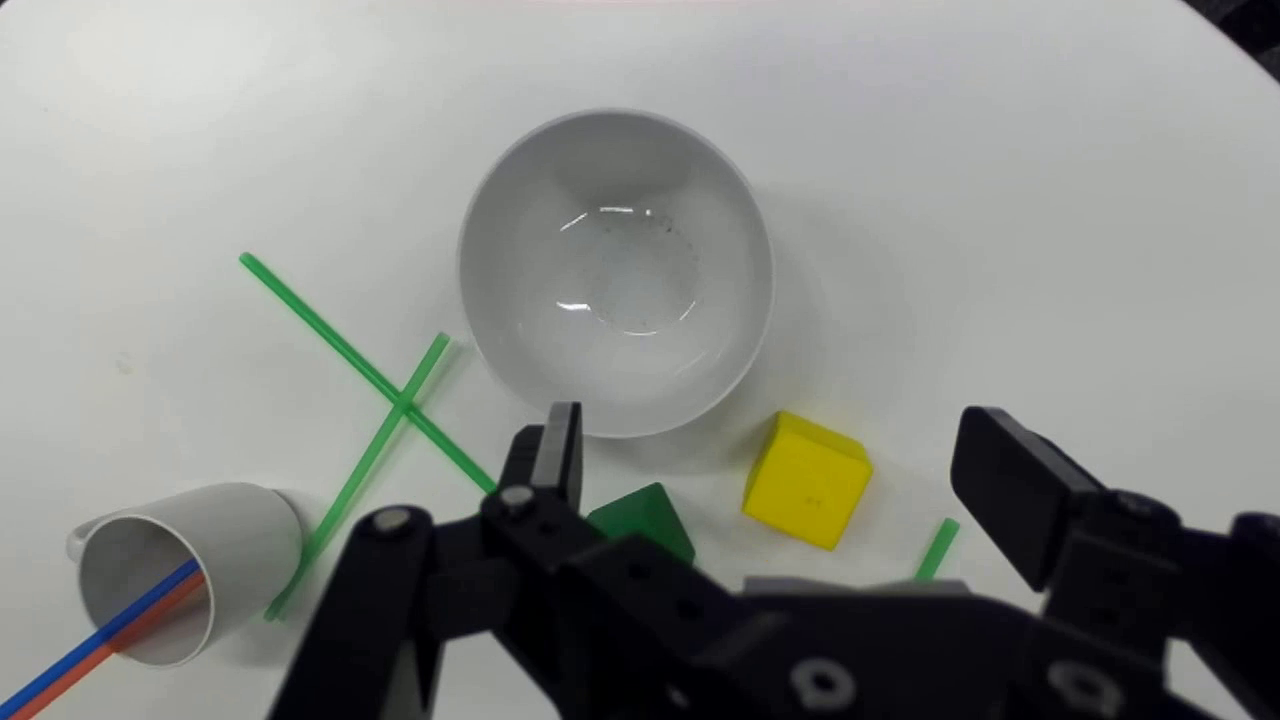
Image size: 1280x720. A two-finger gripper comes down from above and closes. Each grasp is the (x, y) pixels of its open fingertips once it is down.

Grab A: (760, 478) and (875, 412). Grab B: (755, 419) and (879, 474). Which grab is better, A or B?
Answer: B

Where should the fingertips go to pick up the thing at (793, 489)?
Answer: [[742, 445], [867, 500]]

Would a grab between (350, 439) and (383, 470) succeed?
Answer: No

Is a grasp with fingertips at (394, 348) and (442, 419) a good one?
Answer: Yes

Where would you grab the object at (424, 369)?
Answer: [[400, 368], [436, 399]]

